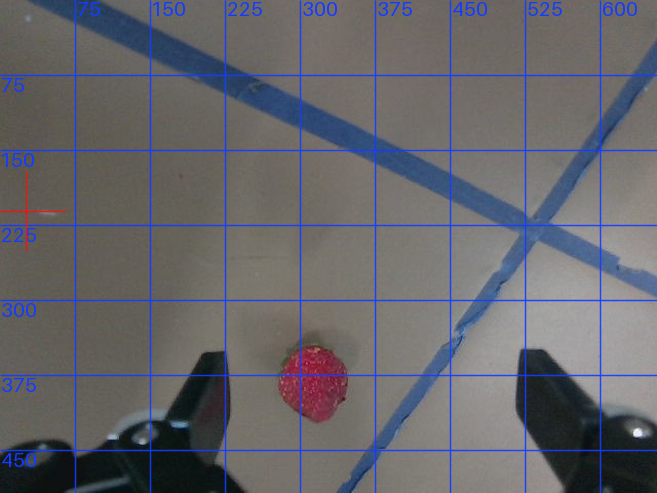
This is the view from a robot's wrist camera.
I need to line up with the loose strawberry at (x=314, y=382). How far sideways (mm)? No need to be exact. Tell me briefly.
Approximately 22 mm to the left.
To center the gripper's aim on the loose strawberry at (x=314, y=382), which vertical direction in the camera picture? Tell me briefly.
Down.
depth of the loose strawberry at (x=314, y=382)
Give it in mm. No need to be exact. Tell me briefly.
About 209 mm from the camera.
